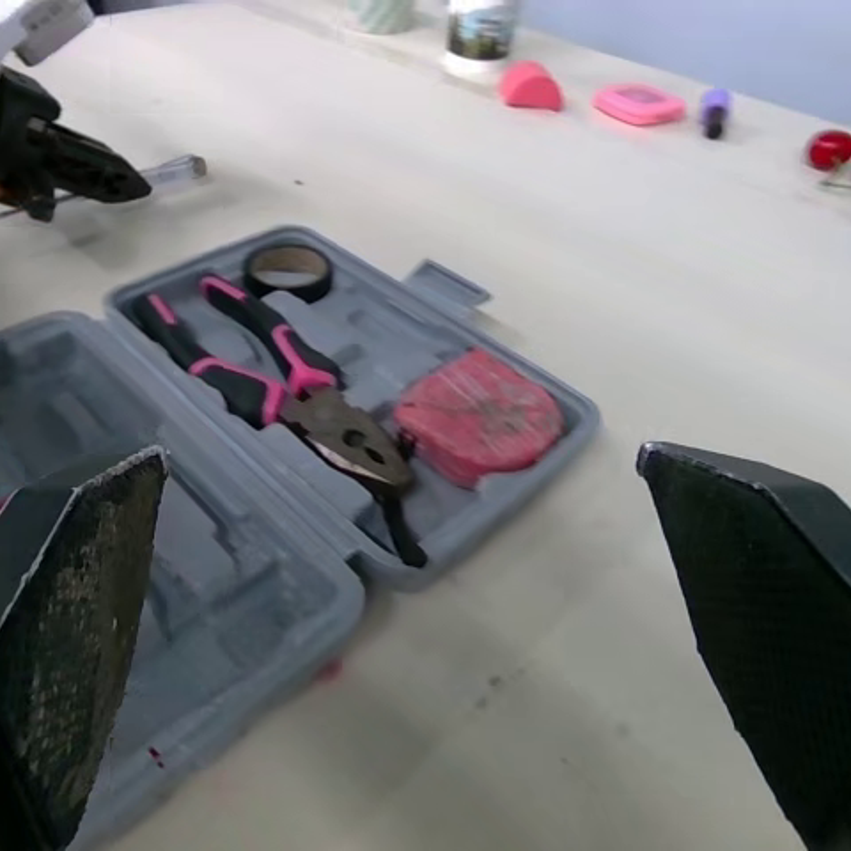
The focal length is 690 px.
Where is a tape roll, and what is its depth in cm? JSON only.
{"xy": [295, 270], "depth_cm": 33.8}
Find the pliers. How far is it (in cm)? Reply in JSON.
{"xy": [346, 438], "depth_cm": 25.7}
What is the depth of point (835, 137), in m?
0.461
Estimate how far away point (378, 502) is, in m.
0.238
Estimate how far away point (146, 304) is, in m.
0.308
